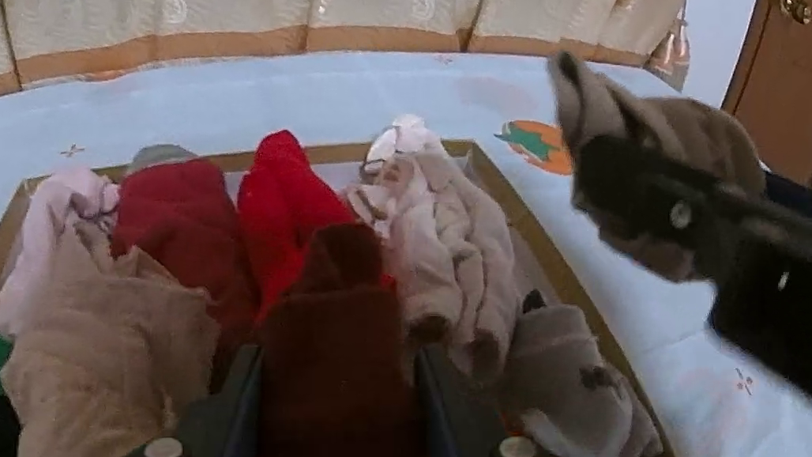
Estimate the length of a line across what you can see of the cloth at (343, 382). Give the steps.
Actual size: about 3.3 cm
Endpoints: (262, 382), (408, 382)
Size in the image = 408 - 262 = 146 px
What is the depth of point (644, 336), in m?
0.230
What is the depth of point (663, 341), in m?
0.227
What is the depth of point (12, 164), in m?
0.328
